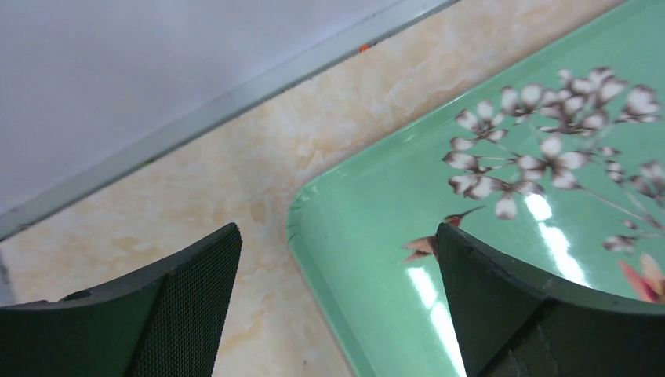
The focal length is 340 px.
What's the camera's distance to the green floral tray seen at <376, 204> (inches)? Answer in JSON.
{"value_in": 11.7}
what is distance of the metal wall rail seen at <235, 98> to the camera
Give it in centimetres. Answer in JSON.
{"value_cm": 31.9}
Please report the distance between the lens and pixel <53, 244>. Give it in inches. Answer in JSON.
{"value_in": 13.2}
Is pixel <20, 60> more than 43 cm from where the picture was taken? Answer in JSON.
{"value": false}
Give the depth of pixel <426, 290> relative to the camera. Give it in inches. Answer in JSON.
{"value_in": 11.3}
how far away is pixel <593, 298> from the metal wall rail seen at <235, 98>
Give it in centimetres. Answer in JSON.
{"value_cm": 31.0}
